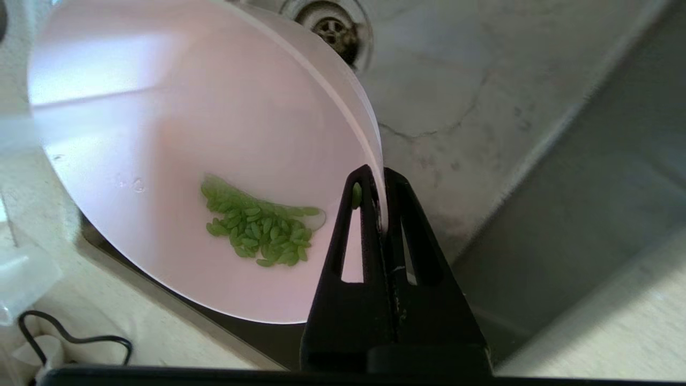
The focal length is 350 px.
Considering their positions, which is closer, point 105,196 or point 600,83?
point 105,196

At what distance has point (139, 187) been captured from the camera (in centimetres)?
19.0

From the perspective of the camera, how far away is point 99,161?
17.6 centimetres

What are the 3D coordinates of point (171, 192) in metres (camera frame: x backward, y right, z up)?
(-0.200, -0.101, 0.001)

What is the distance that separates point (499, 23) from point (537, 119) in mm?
101

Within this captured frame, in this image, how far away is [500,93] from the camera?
35.1 centimetres

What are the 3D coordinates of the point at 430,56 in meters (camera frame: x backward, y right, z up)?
(-0.368, 0.091, 0.148)

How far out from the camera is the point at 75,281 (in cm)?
40.5

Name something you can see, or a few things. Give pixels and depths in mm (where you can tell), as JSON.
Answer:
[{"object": "pink bowl", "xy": [177, 118]}, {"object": "sink", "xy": [482, 106], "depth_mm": 364}]

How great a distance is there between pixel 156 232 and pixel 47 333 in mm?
469

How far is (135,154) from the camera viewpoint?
7.35 inches

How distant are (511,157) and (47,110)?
0.379 m

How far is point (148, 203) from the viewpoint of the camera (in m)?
0.193

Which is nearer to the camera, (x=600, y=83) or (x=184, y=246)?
(x=184, y=246)

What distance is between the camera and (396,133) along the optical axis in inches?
16.36

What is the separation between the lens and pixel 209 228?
205mm

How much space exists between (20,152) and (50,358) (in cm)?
33.8

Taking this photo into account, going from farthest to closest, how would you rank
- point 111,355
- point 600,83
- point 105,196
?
point 111,355 > point 600,83 > point 105,196
